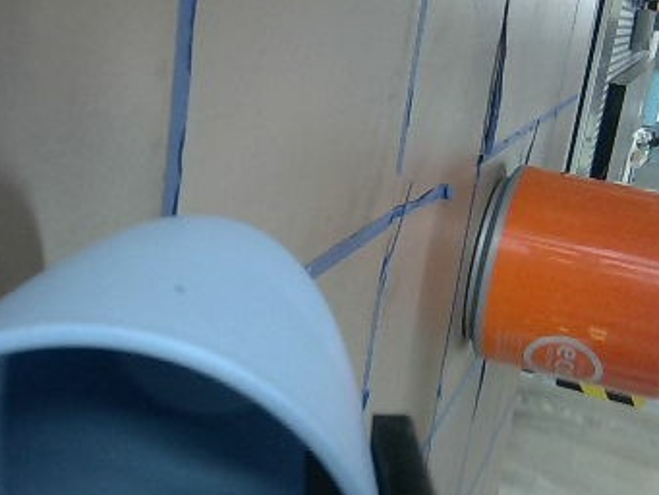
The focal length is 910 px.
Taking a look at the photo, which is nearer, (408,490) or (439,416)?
(408,490)

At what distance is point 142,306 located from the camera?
0.124 meters

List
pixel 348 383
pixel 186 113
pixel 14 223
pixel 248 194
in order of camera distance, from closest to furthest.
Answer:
1. pixel 348 383
2. pixel 14 223
3. pixel 186 113
4. pixel 248 194

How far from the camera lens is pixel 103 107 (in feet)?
0.718

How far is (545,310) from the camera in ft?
2.460

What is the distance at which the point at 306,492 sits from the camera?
0.423 ft

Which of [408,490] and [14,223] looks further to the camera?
[14,223]

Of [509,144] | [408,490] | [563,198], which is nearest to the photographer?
[408,490]

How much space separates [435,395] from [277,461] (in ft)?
1.866

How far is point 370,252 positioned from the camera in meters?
0.472

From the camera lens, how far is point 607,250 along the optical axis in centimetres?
73.3

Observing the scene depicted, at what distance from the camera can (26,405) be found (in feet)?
0.598

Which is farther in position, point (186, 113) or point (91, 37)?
point (186, 113)

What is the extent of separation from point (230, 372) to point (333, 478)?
2.1 centimetres

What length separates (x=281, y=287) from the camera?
163 millimetres

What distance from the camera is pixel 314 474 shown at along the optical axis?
0.433 ft

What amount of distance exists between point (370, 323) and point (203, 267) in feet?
1.187

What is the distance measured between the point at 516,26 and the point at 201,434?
60.6 cm

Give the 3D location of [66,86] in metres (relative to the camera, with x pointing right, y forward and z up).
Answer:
(-0.060, 0.204, 0.037)

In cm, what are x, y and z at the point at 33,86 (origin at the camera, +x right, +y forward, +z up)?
(-6.4, 19.3, 3.5)

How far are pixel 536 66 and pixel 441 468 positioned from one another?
1.306 feet

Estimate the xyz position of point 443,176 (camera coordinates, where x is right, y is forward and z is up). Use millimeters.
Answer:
(75, 602, 47)
